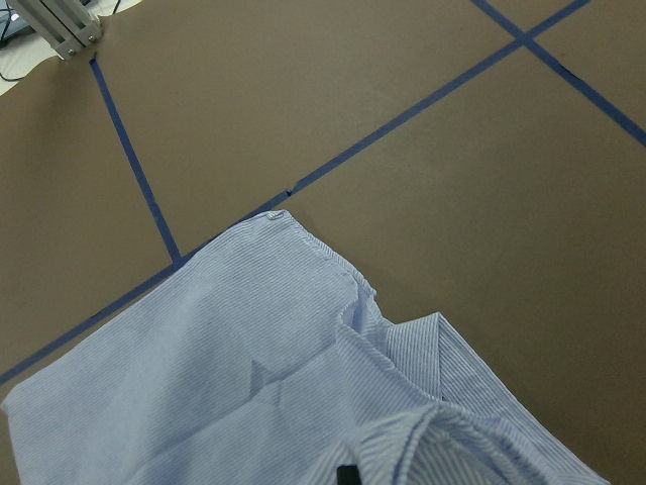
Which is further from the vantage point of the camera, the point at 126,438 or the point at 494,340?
the point at 126,438

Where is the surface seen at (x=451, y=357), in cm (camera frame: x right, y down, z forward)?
(9.3, 8.5, 34.0)

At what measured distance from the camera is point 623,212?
354 millimetres

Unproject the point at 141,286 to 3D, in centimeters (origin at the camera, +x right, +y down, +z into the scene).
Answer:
(-17.7, 4.4, 45.2)

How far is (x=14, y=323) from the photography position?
47.5cm

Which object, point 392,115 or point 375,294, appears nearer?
point 375,294

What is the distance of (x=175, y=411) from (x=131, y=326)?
0.09m

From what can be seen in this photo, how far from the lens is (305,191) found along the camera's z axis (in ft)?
1.45

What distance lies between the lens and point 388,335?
0.35 metres

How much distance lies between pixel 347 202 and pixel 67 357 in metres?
0.29

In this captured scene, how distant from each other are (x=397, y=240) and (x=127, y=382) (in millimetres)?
263

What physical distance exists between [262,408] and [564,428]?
21.6cm

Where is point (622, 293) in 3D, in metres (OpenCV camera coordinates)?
(0.213, 0.038, 0.332)

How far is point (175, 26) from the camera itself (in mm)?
595

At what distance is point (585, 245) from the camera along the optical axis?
35.2 cm

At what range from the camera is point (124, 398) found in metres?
0.40

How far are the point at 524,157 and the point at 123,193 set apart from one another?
402 mm

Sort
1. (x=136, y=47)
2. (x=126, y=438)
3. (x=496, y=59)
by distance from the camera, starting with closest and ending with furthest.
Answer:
(x=126, y=438)
(x=496, y=59)
(x=136, y=47)

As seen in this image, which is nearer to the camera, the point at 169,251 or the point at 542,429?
the point at 542,429

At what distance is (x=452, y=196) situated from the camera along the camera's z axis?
39.7 centimetres

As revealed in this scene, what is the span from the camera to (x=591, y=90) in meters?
0.40

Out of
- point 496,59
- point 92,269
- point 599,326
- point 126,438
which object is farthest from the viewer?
point 92,269

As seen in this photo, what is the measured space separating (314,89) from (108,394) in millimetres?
351
